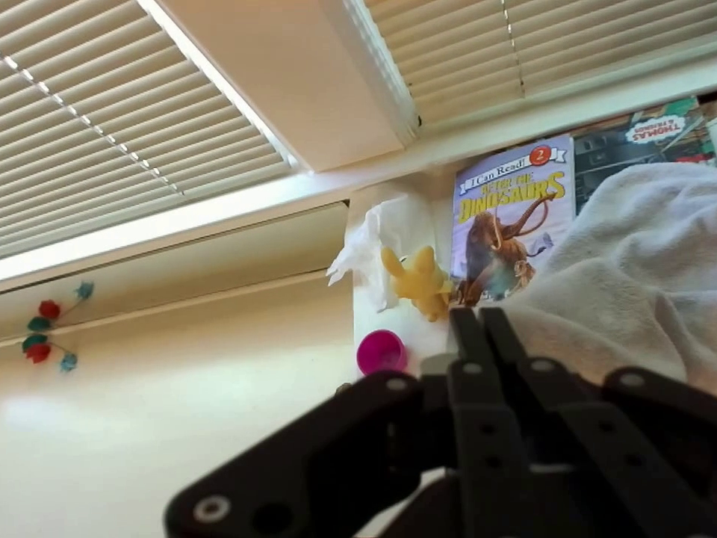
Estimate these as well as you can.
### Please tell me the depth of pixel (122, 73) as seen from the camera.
About 0.623 m from the camera.

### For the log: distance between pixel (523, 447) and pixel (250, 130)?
Approximately 0.656 m.

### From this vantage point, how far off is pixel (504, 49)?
About 0.578 m from the camera.

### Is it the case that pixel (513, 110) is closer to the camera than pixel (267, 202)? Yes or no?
yes

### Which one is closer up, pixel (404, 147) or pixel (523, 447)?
Pixel (523, 447), it seems.

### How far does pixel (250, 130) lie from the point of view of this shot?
Depth: 0.694 m.

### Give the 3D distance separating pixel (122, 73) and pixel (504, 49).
Roughly 0.420 m.

